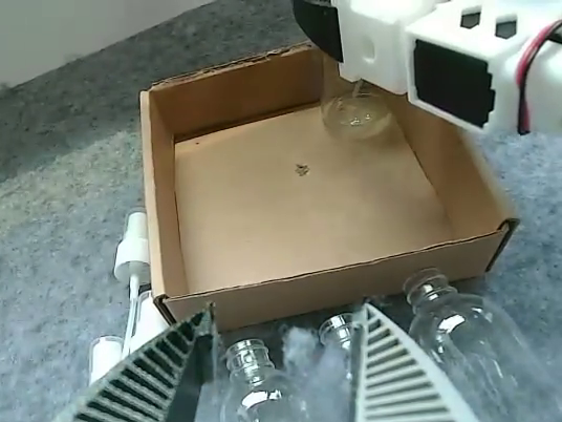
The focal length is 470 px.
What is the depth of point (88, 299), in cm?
26.3
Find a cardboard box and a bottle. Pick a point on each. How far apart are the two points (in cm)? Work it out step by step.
Cardboard box: pixel (279, 219), depth ~ 26.2 cm
Bottle: pixel (264, 414), depth ~ 20.9 cm
Gap in the image plane ~ 9.0 cm
Depth gap = 26.2 - 20.9 = 5.3 cm
Straight-line distance = sqrt(gap in the image plane**2 + depth gap**2) = sqrt(9.0**2 + 5.3**2) = 10.4 cm
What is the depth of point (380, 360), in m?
0.108
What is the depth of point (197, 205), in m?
0.280
